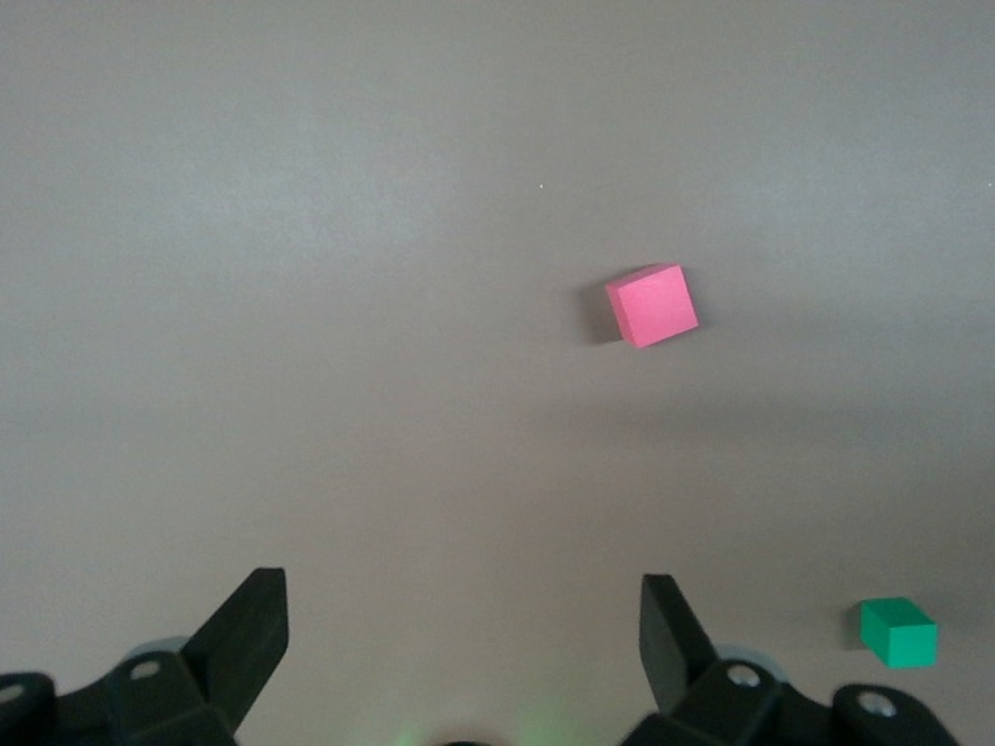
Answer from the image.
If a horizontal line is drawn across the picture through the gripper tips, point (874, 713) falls below it.
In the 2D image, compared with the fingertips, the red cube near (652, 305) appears higher.
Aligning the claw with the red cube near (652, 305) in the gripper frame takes 5.7 inches to the right and 3.8 inches up.
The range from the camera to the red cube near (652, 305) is 21.3 inches.
